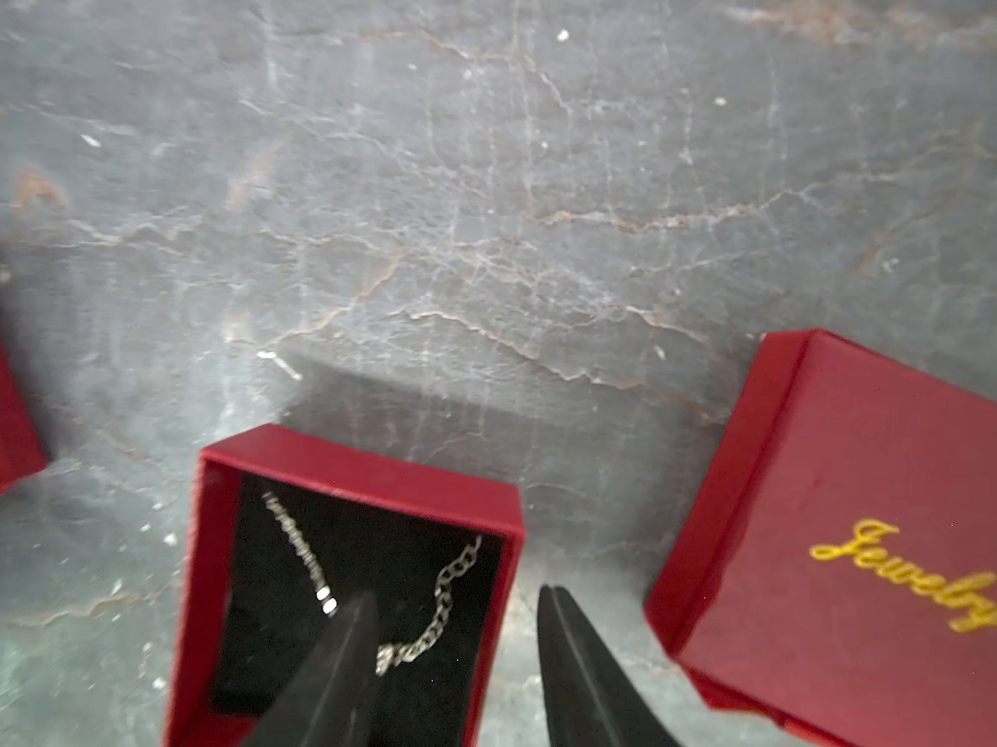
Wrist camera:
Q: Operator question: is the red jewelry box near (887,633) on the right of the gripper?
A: yes
